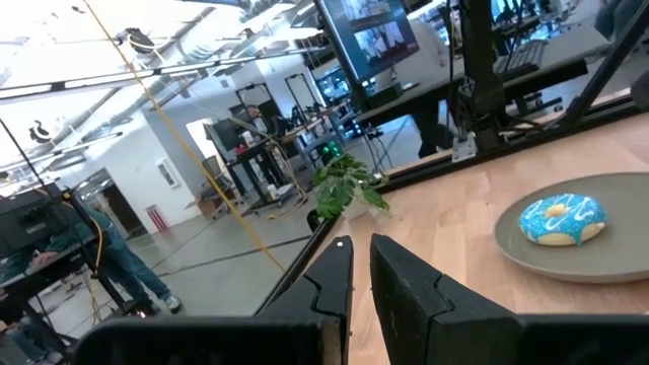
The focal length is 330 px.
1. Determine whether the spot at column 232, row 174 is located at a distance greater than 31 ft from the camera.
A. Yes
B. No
B.
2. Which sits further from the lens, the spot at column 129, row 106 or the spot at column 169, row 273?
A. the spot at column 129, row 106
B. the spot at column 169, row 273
A.
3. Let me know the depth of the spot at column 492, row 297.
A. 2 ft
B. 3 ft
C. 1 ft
C.
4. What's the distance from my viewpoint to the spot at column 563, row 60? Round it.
3 ft
